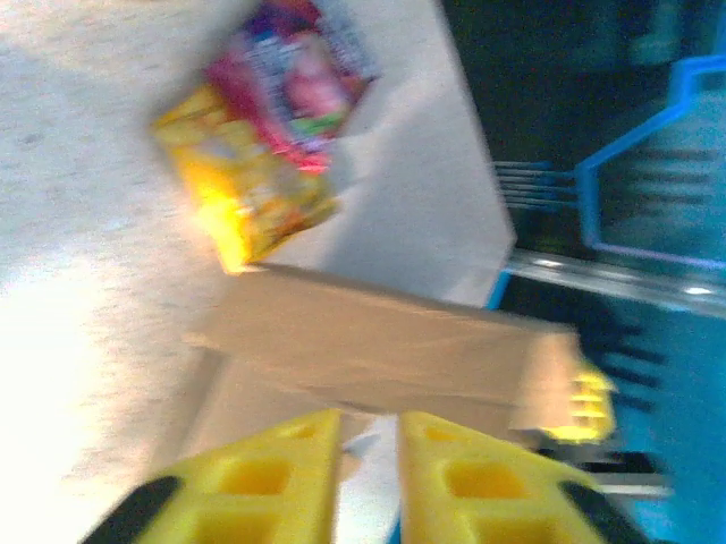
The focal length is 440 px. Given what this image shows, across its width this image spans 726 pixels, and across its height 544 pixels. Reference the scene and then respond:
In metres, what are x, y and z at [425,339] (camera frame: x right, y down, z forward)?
(0.028, 0.030, 0.195)

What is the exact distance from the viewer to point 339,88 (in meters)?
0.355

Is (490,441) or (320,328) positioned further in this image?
(320,328)

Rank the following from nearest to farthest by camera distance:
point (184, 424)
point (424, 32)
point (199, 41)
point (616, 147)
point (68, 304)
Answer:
1. point (68, 304)
2. point (199, 41)
3. point (184, 424)
4. point (424, 32)
5. point (616, 147)

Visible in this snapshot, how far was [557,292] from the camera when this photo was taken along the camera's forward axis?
0.868 metres

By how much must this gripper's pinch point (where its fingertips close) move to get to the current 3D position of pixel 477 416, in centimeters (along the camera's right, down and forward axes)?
(4.4, 2.3, 8.2)

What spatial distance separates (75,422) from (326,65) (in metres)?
0.312

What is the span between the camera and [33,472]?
276 mm

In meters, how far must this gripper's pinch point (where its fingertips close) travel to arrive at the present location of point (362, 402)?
0.105

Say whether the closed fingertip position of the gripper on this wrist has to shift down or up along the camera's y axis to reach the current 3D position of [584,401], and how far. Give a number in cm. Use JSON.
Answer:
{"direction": "down", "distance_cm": 5.8}

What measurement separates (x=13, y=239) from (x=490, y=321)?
258 millimetres

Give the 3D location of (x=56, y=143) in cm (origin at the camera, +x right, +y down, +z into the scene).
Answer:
(-17.6, -7.3, 25.0)

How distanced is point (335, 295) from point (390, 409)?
64 millimetres

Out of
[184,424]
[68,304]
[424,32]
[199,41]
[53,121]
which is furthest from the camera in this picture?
[424,32]

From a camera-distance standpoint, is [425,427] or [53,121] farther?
[53,121]

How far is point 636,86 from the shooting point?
0.495 metres

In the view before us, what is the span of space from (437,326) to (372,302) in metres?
0.035

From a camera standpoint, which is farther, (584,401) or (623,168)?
(623,168)

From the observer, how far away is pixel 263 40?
0.303 meters

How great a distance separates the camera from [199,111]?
0.971 feet

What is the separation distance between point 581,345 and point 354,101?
653 millimetres

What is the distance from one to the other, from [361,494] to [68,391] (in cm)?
44.6

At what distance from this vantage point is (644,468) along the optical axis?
0.293 m

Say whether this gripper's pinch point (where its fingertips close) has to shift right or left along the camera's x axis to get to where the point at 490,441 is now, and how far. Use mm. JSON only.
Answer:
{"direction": "right", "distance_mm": 20}

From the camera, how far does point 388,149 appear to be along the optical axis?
499 millimetres

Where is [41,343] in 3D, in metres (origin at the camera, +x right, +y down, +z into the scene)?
(-0.195, 0.044, 0.265)

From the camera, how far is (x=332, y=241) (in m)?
0.457
